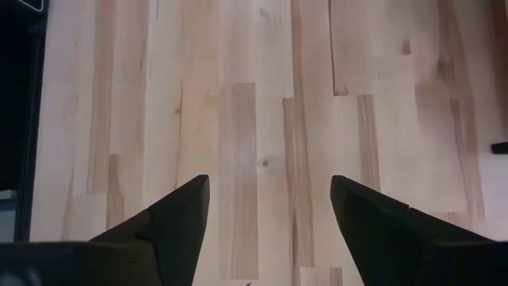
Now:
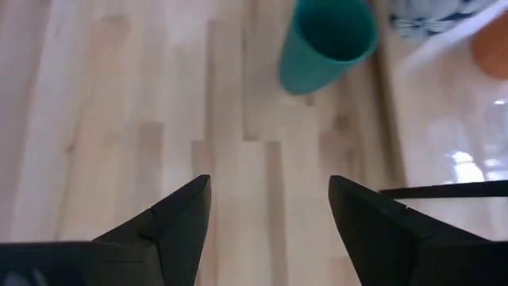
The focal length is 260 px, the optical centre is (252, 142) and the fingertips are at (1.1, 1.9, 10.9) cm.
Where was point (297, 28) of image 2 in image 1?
out of view
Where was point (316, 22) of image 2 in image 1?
out of view
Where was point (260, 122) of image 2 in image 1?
[351, 76]
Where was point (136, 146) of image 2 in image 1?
[232, 107]
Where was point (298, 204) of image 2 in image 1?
[394, 163]
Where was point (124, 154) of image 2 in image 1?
[222, 115]
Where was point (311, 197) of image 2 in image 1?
[409, 155]
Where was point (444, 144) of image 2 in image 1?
out of view
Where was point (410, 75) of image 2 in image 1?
out of view
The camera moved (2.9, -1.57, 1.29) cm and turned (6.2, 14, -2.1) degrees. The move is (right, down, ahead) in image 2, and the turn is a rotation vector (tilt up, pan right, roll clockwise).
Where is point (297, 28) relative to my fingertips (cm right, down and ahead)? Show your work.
In image 1: out of view, so can't triangulate
Estimated depth ≈ 22.2 cm
Right of the camera = (x − centre x) × depth ÷ focal length = (297 − 252) × 22.2 ÷ 260 = 3.8 cm
Down from the camera = (y − centre y) × depth ÷ focal length = (28 − 142) × 22.2 ÷ 260 = -9.7 cm
Offset = (right, down, depth) − fingertips = (3.8, -9.7, 22.2) − (1.1, 1.9, 10.9) = (2.7, -11.6, 11.3) cm
If I closed now, would that point be between the fingertips? no
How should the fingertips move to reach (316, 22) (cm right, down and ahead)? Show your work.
In image 1: out of view, so can't triangulate
Estimated depth ≈ 26.8 cm
Right of the camera = (x − centre x) × depth ÷ focal length = (316 − 252) × 26.8 ÷ 260 = 6.6 cm
Down from the camera = (y − centre y) × depth ÷ focal length = (22 − 142) × 26.8 ÷ 260 = -12.4 cm
Offset = (right, down, depth) − fingertips = (6.6, -12.4, 26.8) − (1.1, 1.9, 10.9) = (5.5, -14.3, 15.9) cm
If I closed now, would that point be between the fingertips? no
